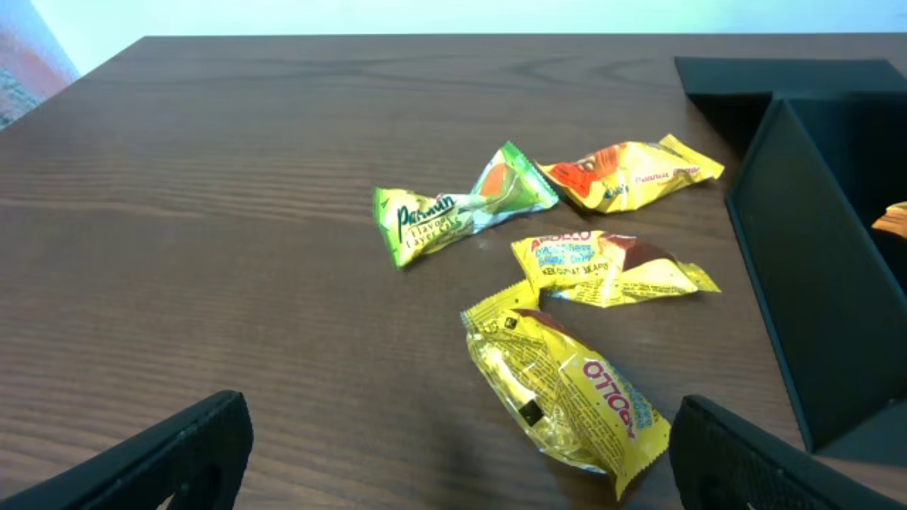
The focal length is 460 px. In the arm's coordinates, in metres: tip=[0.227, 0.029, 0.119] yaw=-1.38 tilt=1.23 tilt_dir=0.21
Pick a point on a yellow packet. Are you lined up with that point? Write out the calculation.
Yellow packet: pixel (590, 420)
Going straight down, the gripper lands: below the image
Error right in the image ≈ 0.054 m
Error up in the image ≈ 0.046 m
Image right, in the arm's axes = (cos(yaw), sin(yaw)) = (cos(-1.38), sin(-1.38)) = (0.190, -0.982)
Image up, in the arm's axes = (-sin(yaw), cos(yaw)) = (0.982, 0.190)
Move = error right * image right + error up * image up = 0.054 * (0.190, -0.982) + 0.046 * (0.982, 0.190) = (0.055, -0.044) m
Target = tip + move = (0.227, 0.029) + (0.055, -0.044) = (0.282, -0.015) m
Length of the move = sqrt(0.055^2 + (-0.044)^2) = 0.070 m
Lined up (within 0.02 m)? 0.070 >= 0.02, so no
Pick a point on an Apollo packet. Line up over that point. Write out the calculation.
Apollo packet: pixel (597, 268)
Going straight down, the gripper lands: below the image
Error right in the image ≈ 0.076 m
Error up in the image ≈ 0.138 m
Image right, in the arm's axes = (cos(yaw), sin(yaw)) = (cos(-1.38), sin(-1.38)) = (0.190, -0.982)
Image up, in the arm's axes = (-sin(yaw), cos(yaw)) = (0.982, 0.190)
Move = error right * image right + error up * image up = 0.076 * (0.190, -0.982) + 0.138 * (0.982, 0.190) = (0.150, -0.048) m
Target = tip + move = (0.227, 0.029) + (0.150, -0.048) = (0.377, -0.019) m
Length of the move = sqrt(0.150^2 + (-0.048)^2) = 0.157 m
Already lined up (within 0.02 m)? 0.157 >= 0.02, so no
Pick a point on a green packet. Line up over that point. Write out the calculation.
Green packet: pixel (423, 221)
Going straight down, the gripper lands: below the image
Error right in the image ≈ -0.027 m
Error up in the image ≈ 0.177 m
Image right, in the arm's axes = (cos(yaw), sin(yaw)) = (cos(-1.38), sin(-1.38)) = (0.190, -0.982)
Image up, in the arm's axes = (-sin(yaw), cos(yaw)) = (0.982, 0.190)
Move = error right * image right + error up * image up = -0.027 * (0.190, -0.982) + 0.177 * (0.982, 0.190) = (0.169, 0.060) m
Target = tip + move = (0.227, 0.029) + (0.169, 0.060) = (0.396, 0.089) m
Length of the move = sqrt(0.169^2 + 0.060^2) = 0.179 m
Already lined up (within 0.02 m)? 0.179 >= 0.02, so no
